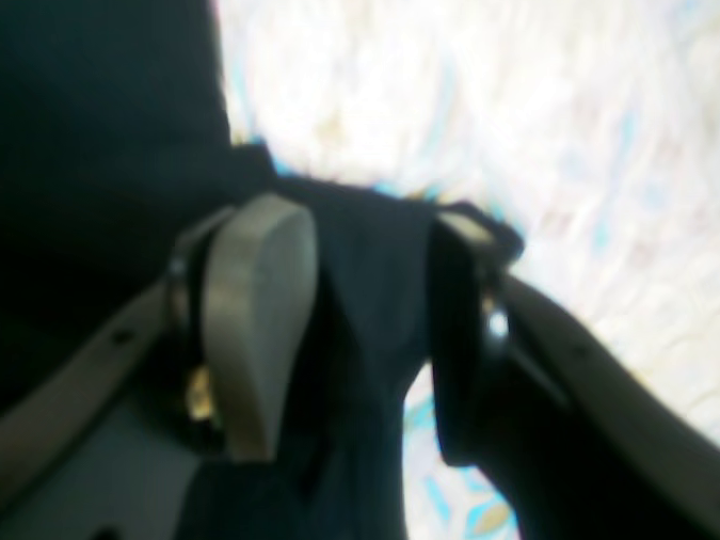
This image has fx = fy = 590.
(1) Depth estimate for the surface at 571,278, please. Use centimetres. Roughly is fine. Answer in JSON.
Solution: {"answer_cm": 25}
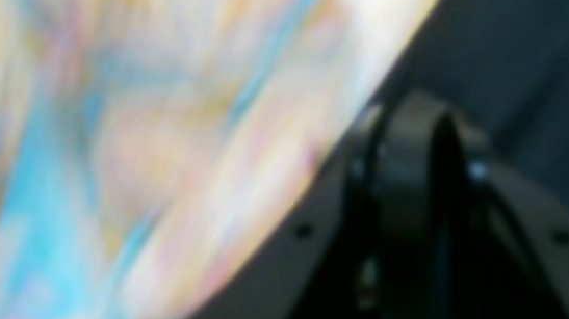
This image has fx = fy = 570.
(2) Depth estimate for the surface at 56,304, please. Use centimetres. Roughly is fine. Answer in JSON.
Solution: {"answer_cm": 18}
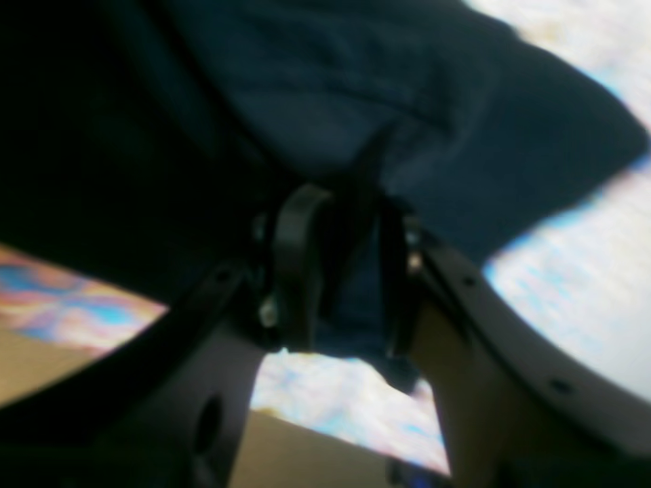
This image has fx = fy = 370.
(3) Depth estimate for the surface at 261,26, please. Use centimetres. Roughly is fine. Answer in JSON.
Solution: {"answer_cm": 15}
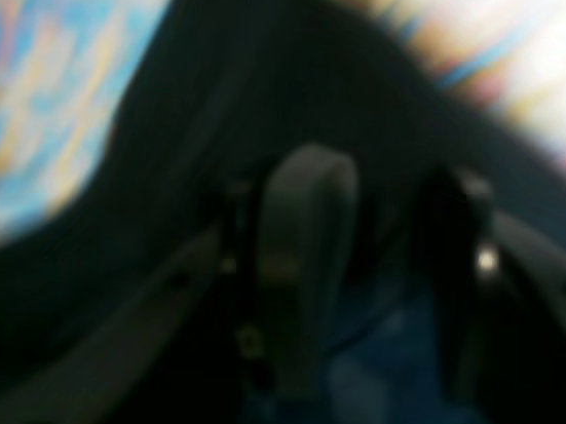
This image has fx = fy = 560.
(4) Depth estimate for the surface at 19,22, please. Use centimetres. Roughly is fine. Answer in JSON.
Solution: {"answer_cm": 19}
